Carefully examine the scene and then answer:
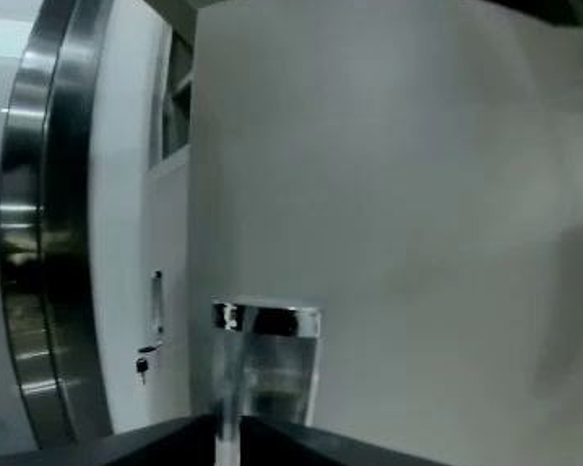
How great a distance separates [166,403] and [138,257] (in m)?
0.28

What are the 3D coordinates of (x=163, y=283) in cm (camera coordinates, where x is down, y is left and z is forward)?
(7.6, 20.4, 35.0)

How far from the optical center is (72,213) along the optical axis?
304 millimetres

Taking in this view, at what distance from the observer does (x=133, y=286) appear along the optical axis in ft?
1.26

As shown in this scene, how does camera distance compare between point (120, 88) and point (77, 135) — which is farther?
point (120, 88)

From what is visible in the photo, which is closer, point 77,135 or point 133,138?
point 77,135

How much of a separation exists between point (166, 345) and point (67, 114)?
1.451ft

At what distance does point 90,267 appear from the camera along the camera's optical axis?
0.32 meters

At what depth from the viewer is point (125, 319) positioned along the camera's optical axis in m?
0.36

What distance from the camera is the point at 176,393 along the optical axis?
12.47 inches

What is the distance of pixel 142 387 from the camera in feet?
1.21

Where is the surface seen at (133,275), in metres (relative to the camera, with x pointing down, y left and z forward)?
(0.069, 0.288, 0.386)

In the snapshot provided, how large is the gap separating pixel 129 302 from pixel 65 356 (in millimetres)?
153

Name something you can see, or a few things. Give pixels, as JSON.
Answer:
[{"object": "door", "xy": [437, 202]}, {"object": "handle", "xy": [228, 406]}]

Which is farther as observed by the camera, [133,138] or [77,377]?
[133,138]

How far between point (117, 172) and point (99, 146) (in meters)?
0.06

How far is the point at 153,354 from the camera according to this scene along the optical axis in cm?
35.9

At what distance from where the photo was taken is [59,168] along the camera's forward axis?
11.34 inches
